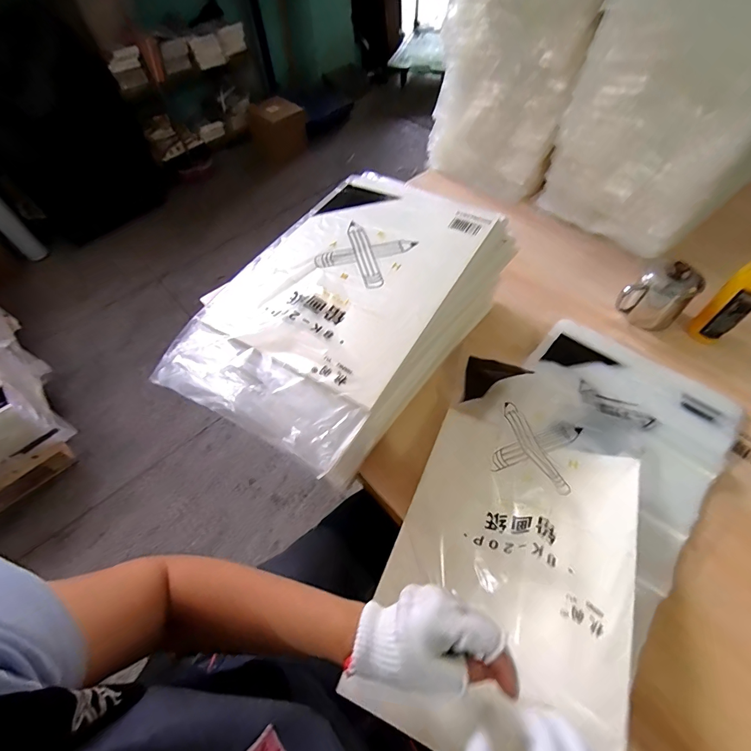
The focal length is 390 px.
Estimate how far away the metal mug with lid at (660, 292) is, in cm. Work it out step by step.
Edges: (630, 324), (690, 264)
Real span: about 14.4 cm
Apparent span = sqrt((690 - 630)^2 + (324 - 264)^2) = 85 px
Depth = focal length * real span / apparent span = 390 * 14.4 / 85 = 66.1 cm
